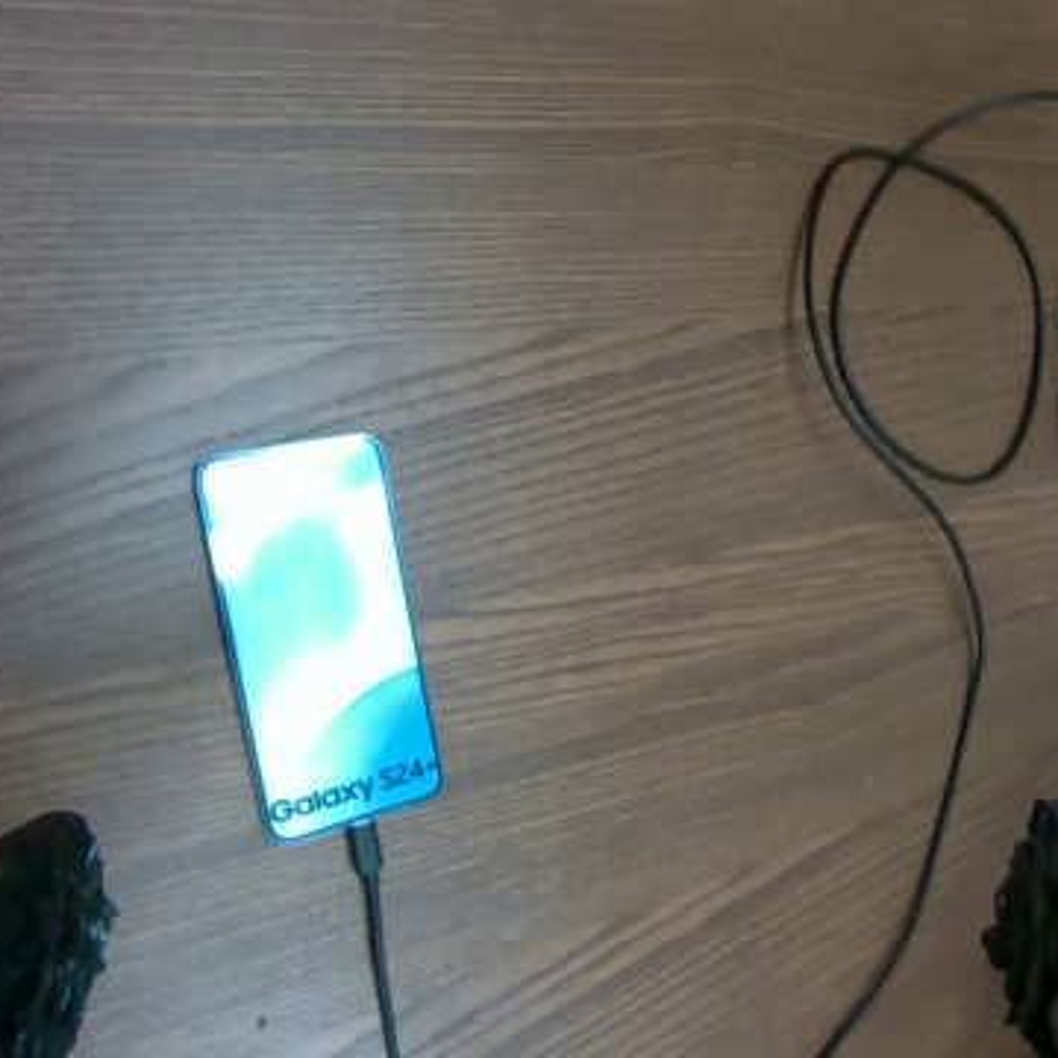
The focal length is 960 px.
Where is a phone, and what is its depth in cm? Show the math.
Location: (295, 498)
Endpoints: (285, 445), (354, 821)
Apparent size = √((354 - 285)² + (821 - 445)²) = 382 px
True size ≈ 15.7 cm
Depth = focal length · true size / apparent size = 960 · 15.7 / 382 = 39.5 cm
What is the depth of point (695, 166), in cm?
48.9
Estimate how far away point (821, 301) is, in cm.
52.5
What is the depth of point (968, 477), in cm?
57.6
